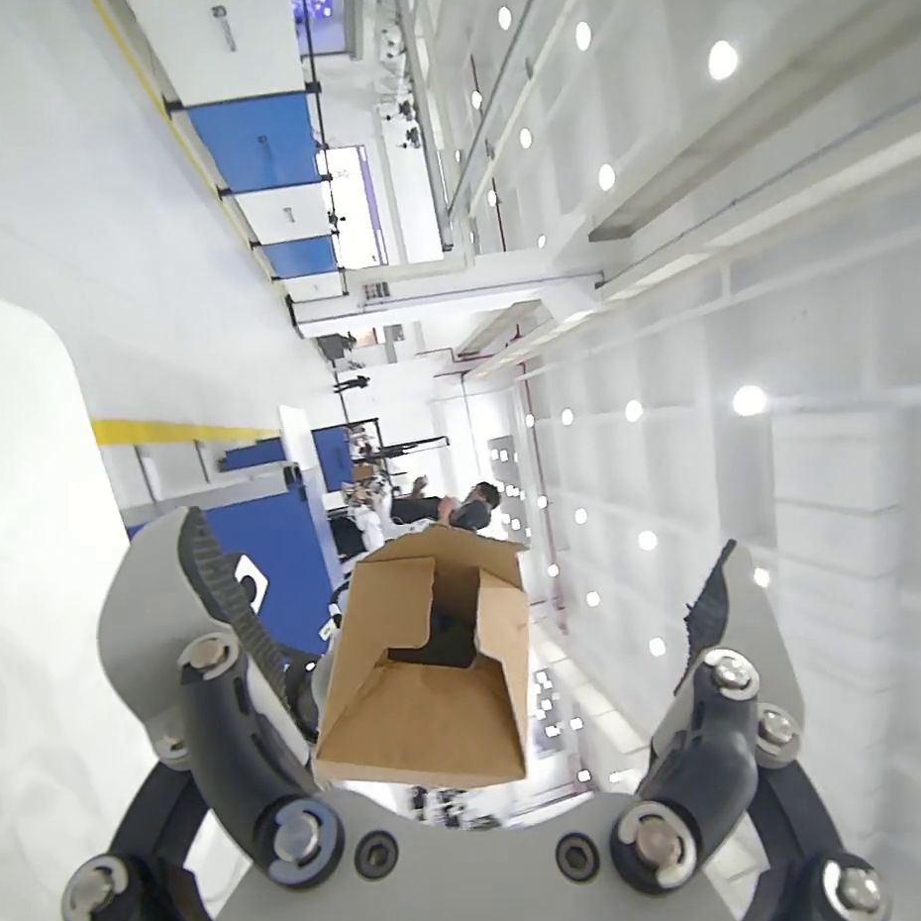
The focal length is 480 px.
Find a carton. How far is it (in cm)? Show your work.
Pixel: (421, 725)
Edges: (418, 784), (442, 527)
Apparent span = sqrt((442 - 418)^2 + (784 - 527)^2) = 258 px
Actual span: about 9.6 cm
Distance from the camera = focal length * actual span / apparent span = 480 * 9.6 / 258 = 17.9 cm
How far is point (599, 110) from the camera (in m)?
4.71
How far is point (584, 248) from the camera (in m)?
5.57
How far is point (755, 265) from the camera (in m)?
4.41
